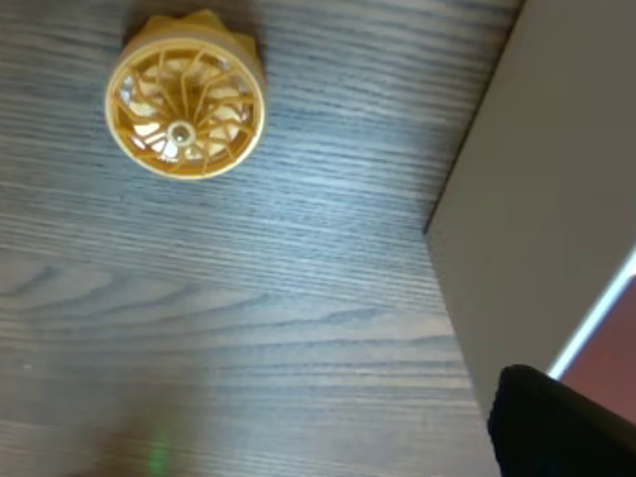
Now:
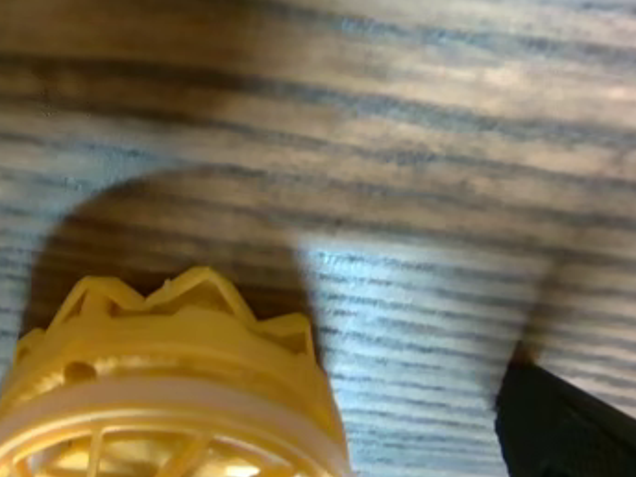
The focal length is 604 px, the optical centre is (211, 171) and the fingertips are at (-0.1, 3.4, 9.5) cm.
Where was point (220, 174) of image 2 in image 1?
out of view
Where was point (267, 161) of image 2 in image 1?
out of view
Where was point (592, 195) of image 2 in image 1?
out of view
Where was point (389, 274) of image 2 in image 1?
[289, 14]
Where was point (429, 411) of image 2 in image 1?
[314, 95]
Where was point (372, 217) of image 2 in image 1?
out of view
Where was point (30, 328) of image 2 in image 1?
[129, 36]
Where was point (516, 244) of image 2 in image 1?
out of view
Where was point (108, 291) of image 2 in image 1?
[164, 18]
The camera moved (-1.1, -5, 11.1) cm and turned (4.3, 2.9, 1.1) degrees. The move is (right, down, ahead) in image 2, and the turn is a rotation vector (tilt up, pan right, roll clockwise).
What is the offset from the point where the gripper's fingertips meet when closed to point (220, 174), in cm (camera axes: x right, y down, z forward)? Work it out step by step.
Match in image 1: out of view, so can't triangulate
Estimated depth ≈ 7.7 cm
Right of the camera = (x - centre x) * depth / focal length = (220 - 211) * 7.7 / 604 = 0.1 cm
Down from the camera = (y - centre y) * depth / focal length = (174 - 171) * 7.7 / 604 = 0.0 cm
From the fingertips = (right, down, depth) - fingertips = (0.1, 0.0, 7.7) - (-0.1, 3.4, 9.5) = (0.2, -3.4, -1.8) cm
Between the fingers? no
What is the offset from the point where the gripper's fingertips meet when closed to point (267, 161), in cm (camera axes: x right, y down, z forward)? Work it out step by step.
Match in image 1: out of view, so can't triangulate
Estimated depth ≈ 7.6 cm
Right of the camera = (x - centre x) * depth / focal length = (267 - 211) * 7.6 / 604 = 0.7 cm
Down from the camera = (y - centre y) * depth / focal length = (161 - 171) * 7.6 / 604 = -0.1 cm
From the fingertips = (right, down, depth) - fingertips = (0.7, -0.1, 7.6) - (-0.1, 3.4, 9.5) = (0.8, -3.5, -1.9) cm
Between the fingers? no
